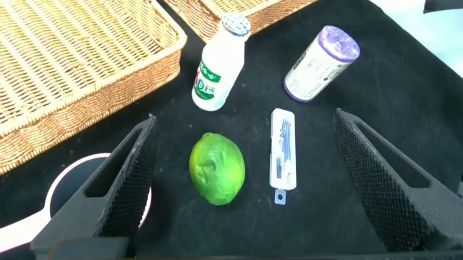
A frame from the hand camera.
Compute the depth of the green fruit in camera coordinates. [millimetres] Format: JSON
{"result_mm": 253}

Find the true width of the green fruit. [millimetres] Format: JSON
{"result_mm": 72}

